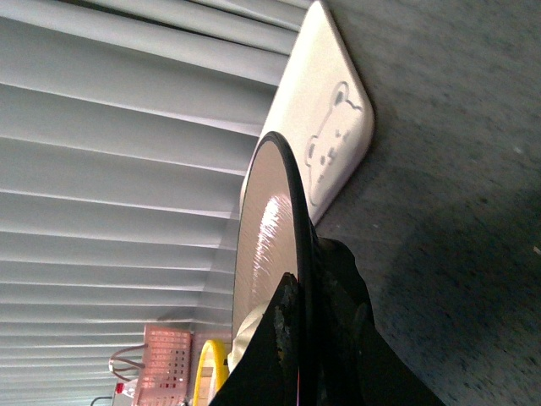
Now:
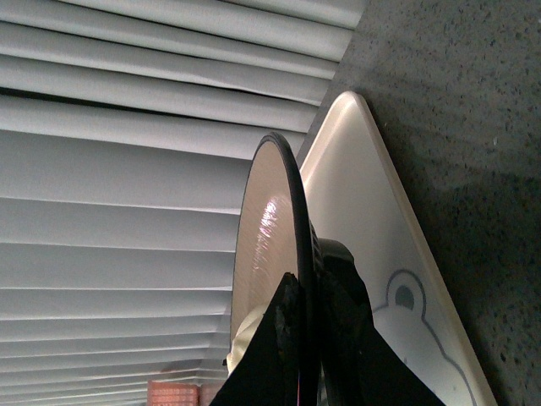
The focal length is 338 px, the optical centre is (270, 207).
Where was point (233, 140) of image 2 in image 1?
[237, 54]
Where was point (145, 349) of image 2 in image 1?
[145, 287]
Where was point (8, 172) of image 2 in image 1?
[66, 73]
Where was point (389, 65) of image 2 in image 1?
out of view
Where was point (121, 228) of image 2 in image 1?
[142, 139]
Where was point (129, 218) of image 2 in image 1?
[150, 131]
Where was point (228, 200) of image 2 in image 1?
[228, 114]
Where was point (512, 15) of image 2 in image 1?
out of view
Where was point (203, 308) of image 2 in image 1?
[200, 237]
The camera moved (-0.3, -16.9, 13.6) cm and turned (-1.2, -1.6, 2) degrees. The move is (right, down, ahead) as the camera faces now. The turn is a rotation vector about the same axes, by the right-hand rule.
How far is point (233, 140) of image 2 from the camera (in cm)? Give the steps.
Match in image 1: (237, 54)
Lens distortion: small
Without the rotation = (237, 54) rotated by (1.2, 1.6, -2) degrees = (241, 47)
Parallax in y = 47 - 140 = -93 px
Pixels from centre = 47 - 207 = -160 px
Depth = (focal length · move down - pixels from centre · move ahead) / parallax = (338 · (-16.9) - (-160) · 13.6) / (-93) = (-5712.2 - (-2176)) / (-93) = -3536.2 / (-93) = 38.0 cm
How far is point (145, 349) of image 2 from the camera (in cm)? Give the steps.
Match in image 1: (145, 287)
Lens distortion: small
Without the rotation = (145, 287) rotated by (1.2, 1.6, -2) degrees = (159, 283)
Parallax in y = 283 - 349 = -66 px
Pixels from centre = 283 - 207 = 76 px
Depth = (focal length · move down - pixels from centre · move ahead) / parallax = (338 · (-16.9) - 76 · 13.6) / (-66) = (-5712.2 - 1033.6) / (-66) = -6745.8 / (-66) = 102.2 cm
